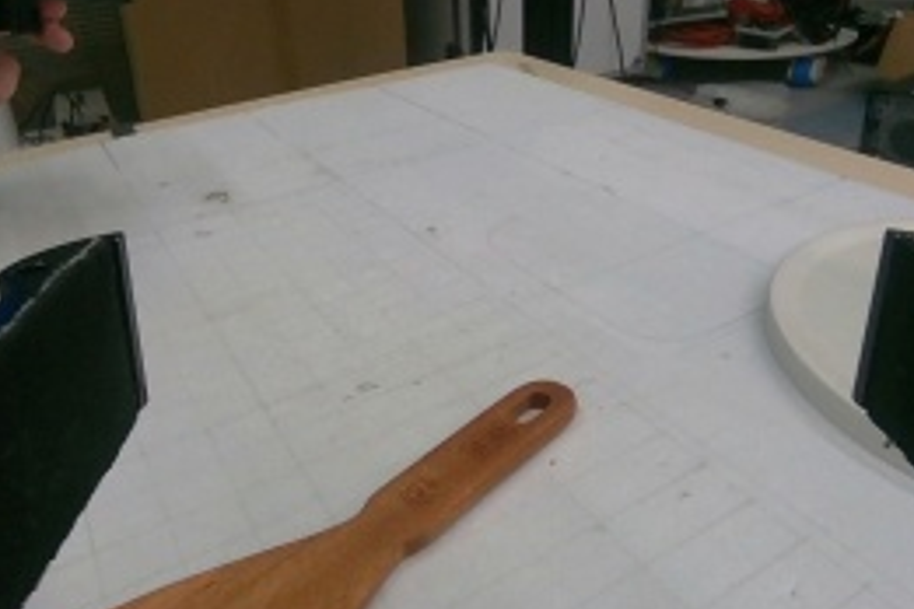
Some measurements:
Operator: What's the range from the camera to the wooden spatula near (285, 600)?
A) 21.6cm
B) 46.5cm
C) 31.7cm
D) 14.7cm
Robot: A)
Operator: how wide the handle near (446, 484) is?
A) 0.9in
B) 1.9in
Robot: A)
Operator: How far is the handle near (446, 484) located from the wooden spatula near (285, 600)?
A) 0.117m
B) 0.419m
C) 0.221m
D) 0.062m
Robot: D)
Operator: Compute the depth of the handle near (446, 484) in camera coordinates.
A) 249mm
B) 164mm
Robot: A)
